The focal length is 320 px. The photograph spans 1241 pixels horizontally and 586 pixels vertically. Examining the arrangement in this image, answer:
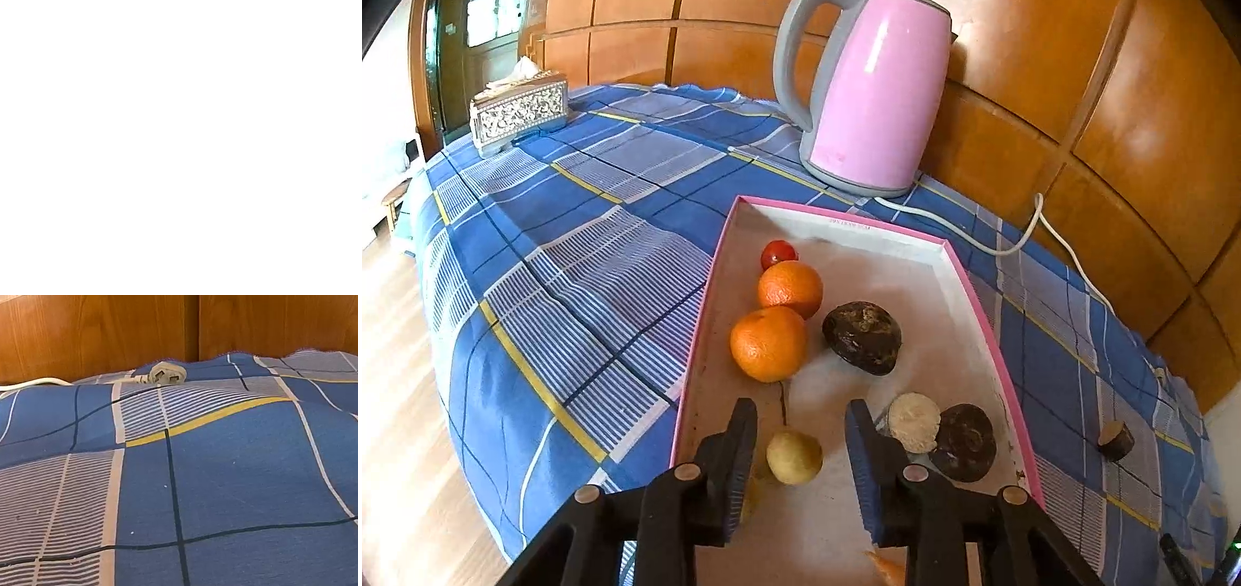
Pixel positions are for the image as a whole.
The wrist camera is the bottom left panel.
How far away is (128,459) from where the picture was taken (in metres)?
0.232

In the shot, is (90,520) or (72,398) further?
(72,398)

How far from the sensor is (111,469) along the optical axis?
22.3cm

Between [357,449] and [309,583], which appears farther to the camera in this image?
[357,449]

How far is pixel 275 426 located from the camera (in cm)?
21.7

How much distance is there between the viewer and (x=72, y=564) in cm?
14.9

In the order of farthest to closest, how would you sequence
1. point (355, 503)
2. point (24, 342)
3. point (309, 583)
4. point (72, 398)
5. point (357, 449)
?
point (24, 342), point (72, 398), point (357, 449), point (355, 503), point (309, 583)

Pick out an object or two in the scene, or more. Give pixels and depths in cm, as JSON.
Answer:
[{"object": "plug", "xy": [167, 373], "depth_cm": 33.9}]

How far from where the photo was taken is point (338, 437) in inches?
7.82

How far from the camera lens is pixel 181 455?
22.9cm

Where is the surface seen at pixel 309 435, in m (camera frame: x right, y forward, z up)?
(0.087, 0.207, 0.006)

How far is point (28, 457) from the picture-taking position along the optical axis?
254mm

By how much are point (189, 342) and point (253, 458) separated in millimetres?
294

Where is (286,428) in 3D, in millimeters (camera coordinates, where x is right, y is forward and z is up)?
(72, 214, 10)

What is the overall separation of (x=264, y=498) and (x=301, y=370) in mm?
290

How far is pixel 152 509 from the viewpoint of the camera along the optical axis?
0.180 m

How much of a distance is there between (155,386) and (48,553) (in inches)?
6.52

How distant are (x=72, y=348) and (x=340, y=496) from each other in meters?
0.405
